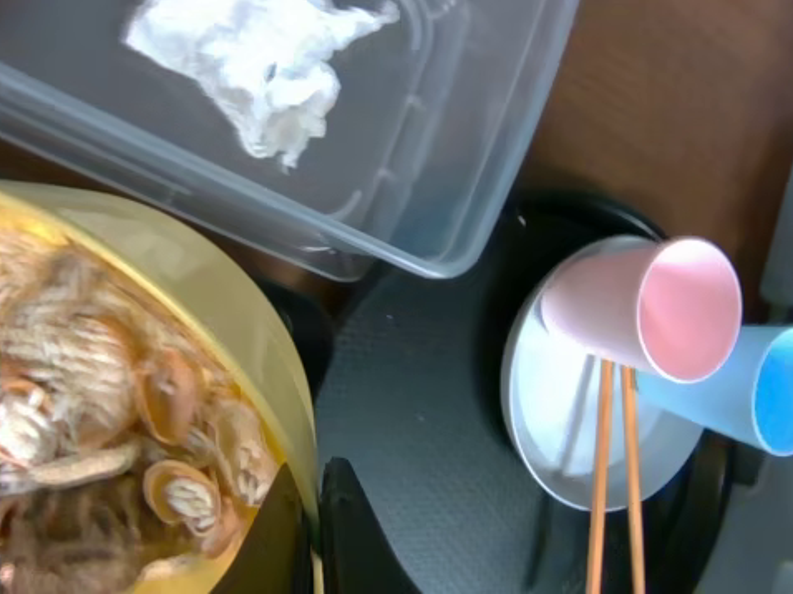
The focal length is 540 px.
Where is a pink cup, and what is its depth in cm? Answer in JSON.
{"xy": [676, 284], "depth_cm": 30.8}
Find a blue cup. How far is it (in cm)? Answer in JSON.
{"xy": [760, 402], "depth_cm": 33.2}
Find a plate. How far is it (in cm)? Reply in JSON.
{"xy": [549, 372], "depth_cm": 36.4}
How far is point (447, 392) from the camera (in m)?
0.342
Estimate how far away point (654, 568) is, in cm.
41.1
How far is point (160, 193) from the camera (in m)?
0.273
